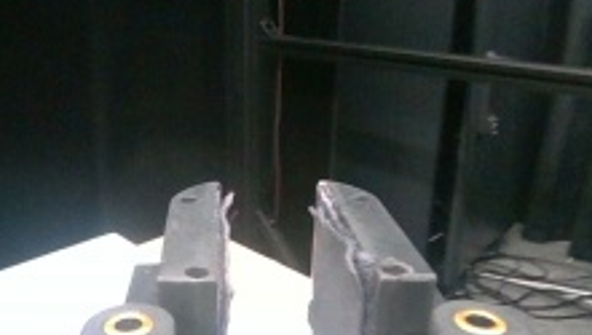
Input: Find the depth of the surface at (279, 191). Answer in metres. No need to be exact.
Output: 1.6 m
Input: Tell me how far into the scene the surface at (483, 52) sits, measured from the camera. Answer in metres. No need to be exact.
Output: 1.5 m
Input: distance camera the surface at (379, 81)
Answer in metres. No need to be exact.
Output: 1.5 m
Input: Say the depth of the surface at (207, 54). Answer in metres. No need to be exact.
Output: 1.4 m
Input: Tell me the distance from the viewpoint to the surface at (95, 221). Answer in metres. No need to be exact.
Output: 1.3 m
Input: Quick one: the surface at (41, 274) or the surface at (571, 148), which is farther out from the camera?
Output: The surface at (571, 148)
